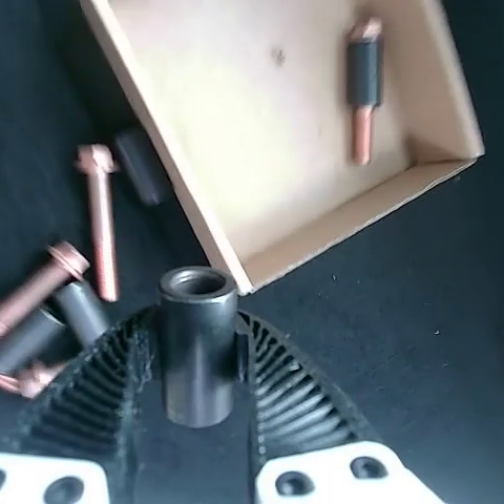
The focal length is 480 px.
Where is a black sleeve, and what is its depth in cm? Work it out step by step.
Position in the image: (195, 368)
Endpoints: (197, 266), (197, 427)
Apparent span = 427 − 266 = 161 px
Physical span ≈ 4.2 cm
Distance = focal length × physical span ÷ apparent span = 480 × 4.2 ÷ 161 = 12.5 cm
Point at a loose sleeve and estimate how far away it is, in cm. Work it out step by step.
Position in the image: (139, 166)
Endpoints: (123, 132), (158, 204)
Apparent span = √((158 − 123)² + (204 − 132)²) = 80 px
Physical span ≈ 3.8 cm
Distance = focal length × physical span ÷ apparent span = 480 × 3.8 ÷ 80 = 22.8 cm
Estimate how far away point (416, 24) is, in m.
0.242
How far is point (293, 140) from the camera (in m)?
0.270
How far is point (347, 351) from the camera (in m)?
0.304
